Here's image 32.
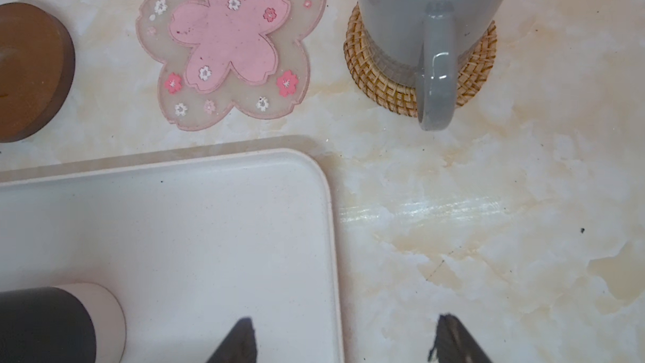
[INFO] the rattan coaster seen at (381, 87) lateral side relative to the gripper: Right
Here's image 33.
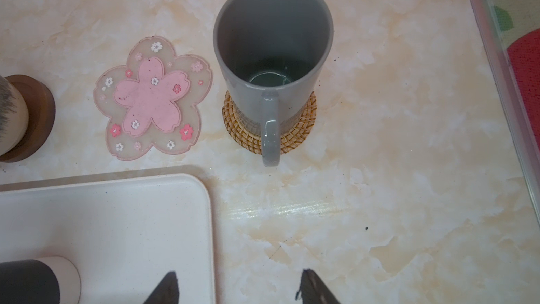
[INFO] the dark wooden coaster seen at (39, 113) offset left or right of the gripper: Left: 25.0 cm
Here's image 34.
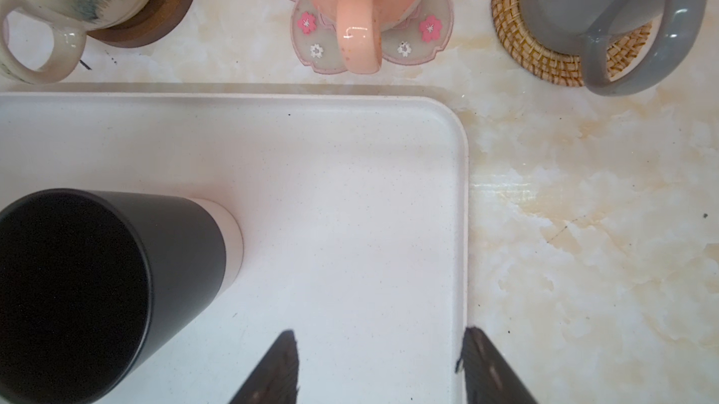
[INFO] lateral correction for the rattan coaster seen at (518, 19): Right
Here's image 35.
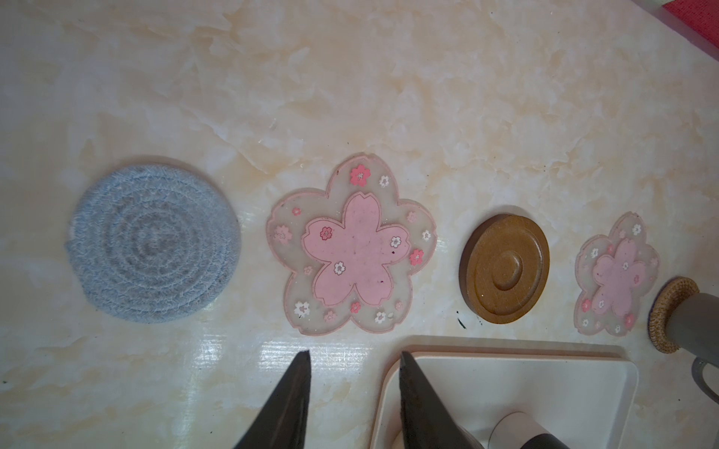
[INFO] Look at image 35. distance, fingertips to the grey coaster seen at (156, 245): 16.9 cm
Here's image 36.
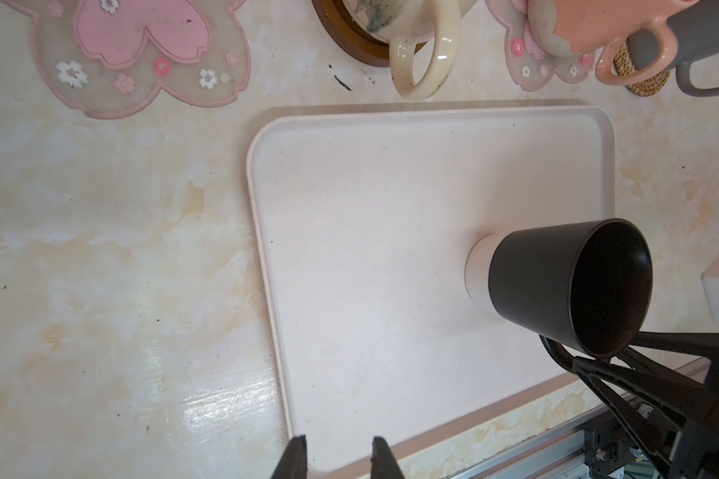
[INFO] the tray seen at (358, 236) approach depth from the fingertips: 18.1 cm
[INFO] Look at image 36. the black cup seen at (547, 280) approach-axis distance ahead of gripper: 12.1 cm
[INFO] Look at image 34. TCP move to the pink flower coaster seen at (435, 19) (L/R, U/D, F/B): Right: 4.4 cm, then up: 6.1 cm, then forward: 19.6 cm
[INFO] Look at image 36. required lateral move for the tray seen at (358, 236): Right
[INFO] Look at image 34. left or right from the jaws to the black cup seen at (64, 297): Left
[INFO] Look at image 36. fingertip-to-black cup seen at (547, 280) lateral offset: Right: 13.9 cm
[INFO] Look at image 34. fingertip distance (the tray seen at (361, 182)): 14.8 cm
